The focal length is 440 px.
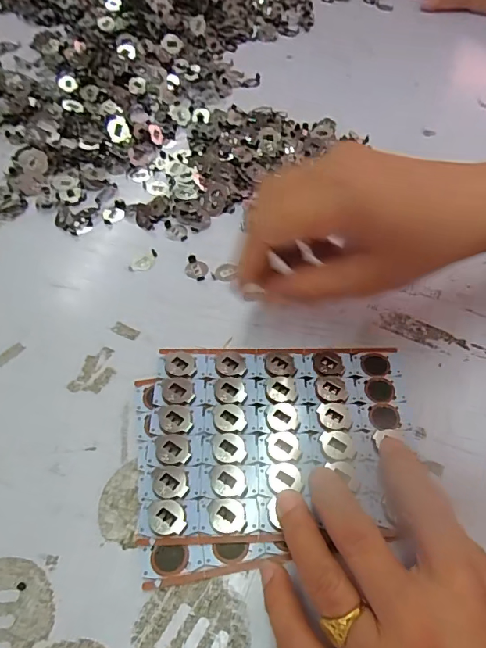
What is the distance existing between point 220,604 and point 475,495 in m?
0.146

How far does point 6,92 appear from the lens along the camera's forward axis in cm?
47.1

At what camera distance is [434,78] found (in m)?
0.498

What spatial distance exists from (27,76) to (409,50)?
41.2 centimetres

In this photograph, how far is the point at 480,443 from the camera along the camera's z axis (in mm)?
239

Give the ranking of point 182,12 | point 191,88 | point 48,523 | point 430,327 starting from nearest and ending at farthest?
1. point 48,523
2. point 430,327
3. point 191,88
4. point 182,12

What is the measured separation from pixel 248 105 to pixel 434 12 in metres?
0.327

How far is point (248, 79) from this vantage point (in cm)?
49.2

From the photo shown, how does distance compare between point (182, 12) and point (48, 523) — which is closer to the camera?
point (48, 523)

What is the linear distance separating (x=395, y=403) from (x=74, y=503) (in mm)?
187

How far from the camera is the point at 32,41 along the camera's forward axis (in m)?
0.540

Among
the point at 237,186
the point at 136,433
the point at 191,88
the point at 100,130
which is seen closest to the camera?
the point at 136,433

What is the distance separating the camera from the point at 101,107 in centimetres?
45.4

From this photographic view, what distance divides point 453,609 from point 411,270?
0.508ft

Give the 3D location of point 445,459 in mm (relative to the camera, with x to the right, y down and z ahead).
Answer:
(117, 78, 235)

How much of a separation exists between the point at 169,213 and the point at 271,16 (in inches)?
13.93

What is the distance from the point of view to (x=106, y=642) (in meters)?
0.191

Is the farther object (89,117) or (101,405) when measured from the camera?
(89,117)

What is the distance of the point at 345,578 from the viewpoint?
0.166m

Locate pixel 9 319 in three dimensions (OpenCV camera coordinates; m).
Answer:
(-0.150, 0.000, 0.311)

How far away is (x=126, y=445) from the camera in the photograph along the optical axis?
25.0 cm

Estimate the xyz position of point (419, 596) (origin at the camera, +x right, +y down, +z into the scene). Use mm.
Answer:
(69, 106, 153)

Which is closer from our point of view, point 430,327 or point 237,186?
point 430,327
